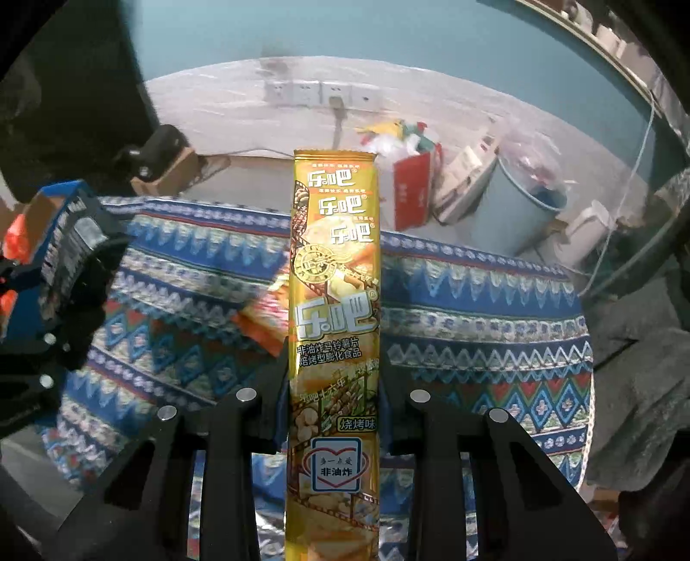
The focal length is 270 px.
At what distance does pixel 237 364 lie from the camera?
0.233 meters

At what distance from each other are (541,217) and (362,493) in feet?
2.322

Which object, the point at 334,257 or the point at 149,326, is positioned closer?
the point at 334,257

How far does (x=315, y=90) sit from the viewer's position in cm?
62.3

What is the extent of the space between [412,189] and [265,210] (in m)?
0.458

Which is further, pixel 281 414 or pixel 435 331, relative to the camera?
pixel 435 331

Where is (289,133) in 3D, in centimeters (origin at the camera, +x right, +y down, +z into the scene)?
(-14.8, -47.9, 77.7)

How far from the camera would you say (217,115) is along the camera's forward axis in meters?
0.728

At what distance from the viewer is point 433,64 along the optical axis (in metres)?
0.474

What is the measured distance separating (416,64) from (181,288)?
28.10 inches

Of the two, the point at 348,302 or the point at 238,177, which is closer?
the point at 348,302

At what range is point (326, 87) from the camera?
0.608 metres

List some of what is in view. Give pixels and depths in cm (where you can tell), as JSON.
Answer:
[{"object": "brown carton", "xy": [168, 173], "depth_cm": 76.0}, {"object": "light bucket", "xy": [522, 216], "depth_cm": 54.3}, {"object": "black bag", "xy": [73, 259]}, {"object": "long gold chip packet", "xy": [334, 302], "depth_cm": 9.8}]

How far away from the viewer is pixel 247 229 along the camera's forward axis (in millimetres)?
281

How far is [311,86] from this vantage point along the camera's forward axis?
2.010 feet

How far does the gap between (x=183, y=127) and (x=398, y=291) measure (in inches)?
40.07

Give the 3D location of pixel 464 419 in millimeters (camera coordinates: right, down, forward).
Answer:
(41, 44, 67)

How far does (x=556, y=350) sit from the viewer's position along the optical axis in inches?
8.29
